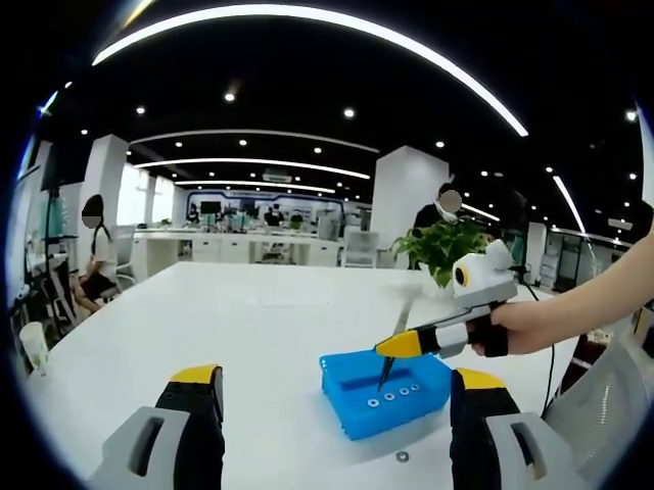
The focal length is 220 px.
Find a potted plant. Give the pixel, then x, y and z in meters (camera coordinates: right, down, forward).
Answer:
(445, 246), at (0.366, -0.067, 0.675)

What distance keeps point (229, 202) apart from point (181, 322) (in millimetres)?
5465

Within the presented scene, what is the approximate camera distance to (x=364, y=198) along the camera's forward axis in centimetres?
524.7

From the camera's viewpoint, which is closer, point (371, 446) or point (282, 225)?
point (371, 446)

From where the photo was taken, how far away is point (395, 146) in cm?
339.0

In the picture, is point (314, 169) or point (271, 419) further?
point (314, 169)

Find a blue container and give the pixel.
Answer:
(353, 409)

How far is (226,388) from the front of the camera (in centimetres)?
23.8

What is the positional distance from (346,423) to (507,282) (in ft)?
0.770

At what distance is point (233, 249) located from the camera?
243.9 cm

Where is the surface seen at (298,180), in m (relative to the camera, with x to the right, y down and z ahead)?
(-0.993, -2.154, 5.037)

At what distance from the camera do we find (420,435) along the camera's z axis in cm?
18.9

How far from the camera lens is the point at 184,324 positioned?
376 millimetres

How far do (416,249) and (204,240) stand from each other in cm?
250.7

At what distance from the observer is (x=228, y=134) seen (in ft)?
9.993

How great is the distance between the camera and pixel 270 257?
4449 millimetres

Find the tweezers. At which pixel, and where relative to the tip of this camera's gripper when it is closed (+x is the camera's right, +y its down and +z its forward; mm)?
[387,369], offset (52, 58, 104)

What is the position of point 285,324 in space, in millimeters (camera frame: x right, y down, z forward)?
(-122, 134, 475)

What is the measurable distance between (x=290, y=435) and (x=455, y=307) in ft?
2.295

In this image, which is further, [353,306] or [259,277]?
[259,277]
